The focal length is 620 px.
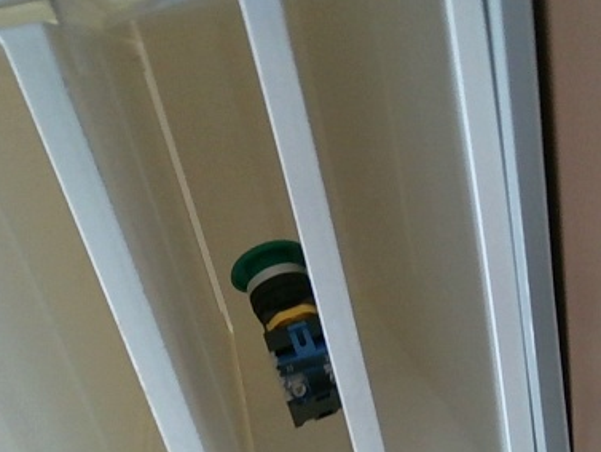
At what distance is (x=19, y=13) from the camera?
0.187m

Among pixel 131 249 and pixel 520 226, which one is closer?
pixel 131 249

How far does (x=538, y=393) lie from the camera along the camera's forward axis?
24.5 cm

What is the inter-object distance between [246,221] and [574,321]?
35.2 cm

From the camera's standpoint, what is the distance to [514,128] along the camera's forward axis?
21.5cm

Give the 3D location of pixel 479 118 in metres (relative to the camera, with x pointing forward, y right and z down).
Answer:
(0.218, 0.064, -0.038)

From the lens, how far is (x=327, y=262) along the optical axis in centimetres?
21.5

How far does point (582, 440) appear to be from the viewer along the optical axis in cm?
24.6

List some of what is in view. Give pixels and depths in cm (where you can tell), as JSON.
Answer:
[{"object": "green-capped button", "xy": [282, 329], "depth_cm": 26.0}, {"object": "drawer", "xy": [345, 425]}]

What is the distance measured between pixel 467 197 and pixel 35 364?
19.6 centimetres

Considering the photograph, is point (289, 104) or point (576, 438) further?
point (576, 438)

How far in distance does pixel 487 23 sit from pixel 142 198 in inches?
5.85

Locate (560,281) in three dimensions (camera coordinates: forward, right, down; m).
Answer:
(0.236, 0.104, 0.022)

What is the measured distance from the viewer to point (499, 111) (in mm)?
218

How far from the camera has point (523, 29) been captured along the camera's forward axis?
20.9 centimetres

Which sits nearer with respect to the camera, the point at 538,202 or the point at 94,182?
the point at 94,182

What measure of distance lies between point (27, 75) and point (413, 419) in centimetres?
28.5

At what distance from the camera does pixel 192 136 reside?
1.695ft
